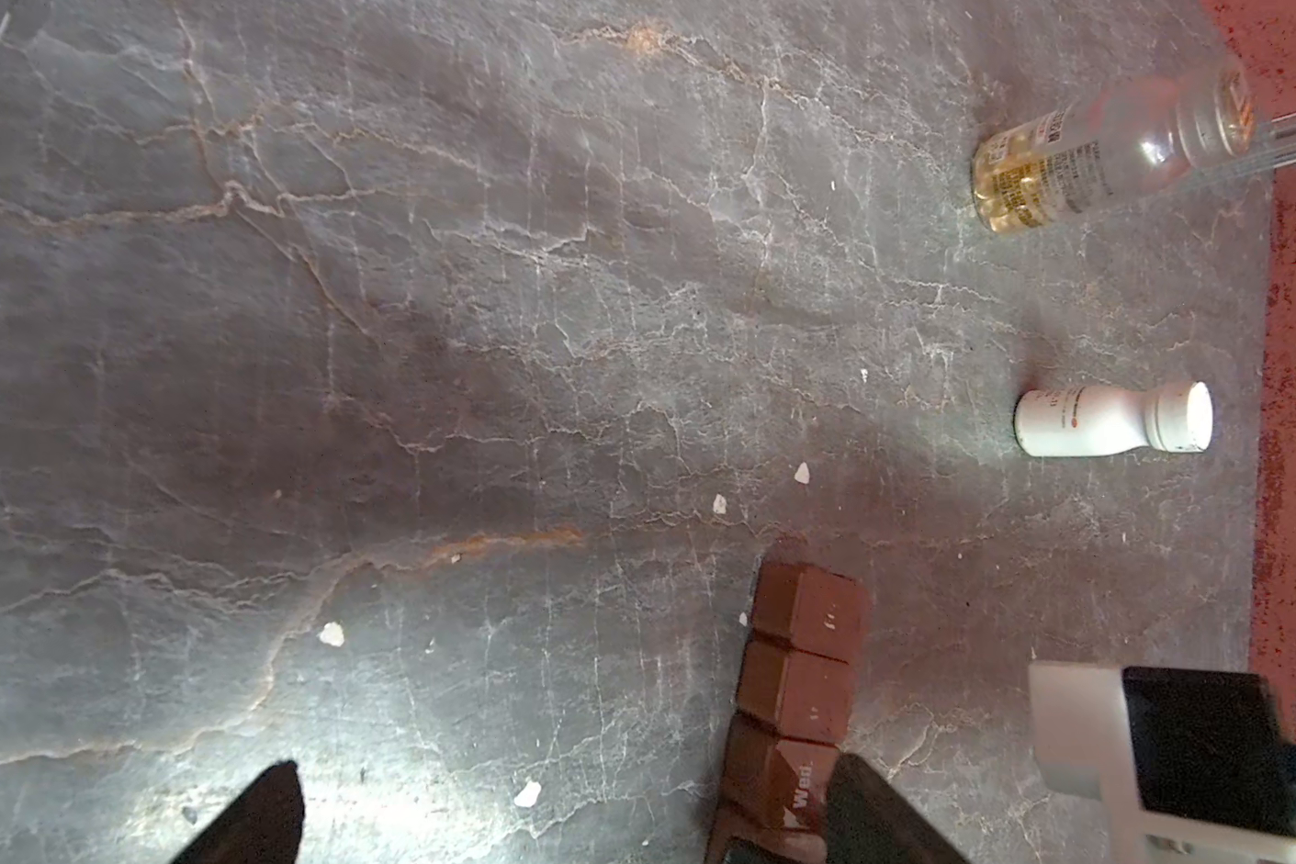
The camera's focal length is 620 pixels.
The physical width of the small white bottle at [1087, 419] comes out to 3.2 centimeters.
